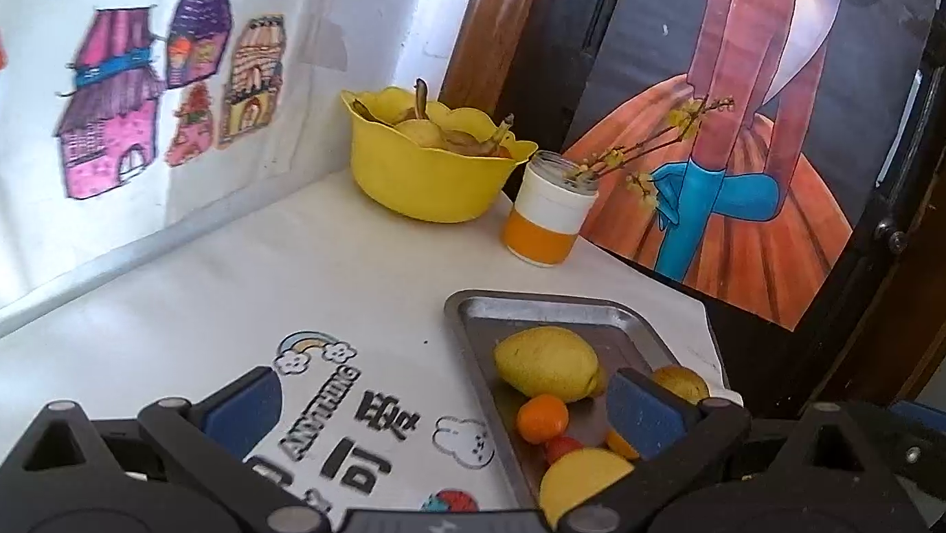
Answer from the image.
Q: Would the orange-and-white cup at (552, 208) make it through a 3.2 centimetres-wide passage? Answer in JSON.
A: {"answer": false}
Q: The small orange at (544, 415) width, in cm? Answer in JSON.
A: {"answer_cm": 3.3}
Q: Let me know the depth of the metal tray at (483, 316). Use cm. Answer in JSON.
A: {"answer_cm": 41.6}
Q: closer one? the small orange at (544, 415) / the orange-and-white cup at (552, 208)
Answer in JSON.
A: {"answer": "small orange"}
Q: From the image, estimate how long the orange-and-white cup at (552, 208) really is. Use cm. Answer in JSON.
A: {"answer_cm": 11.4}
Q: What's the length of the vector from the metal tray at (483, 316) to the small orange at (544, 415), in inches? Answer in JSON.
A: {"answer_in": 5.2}
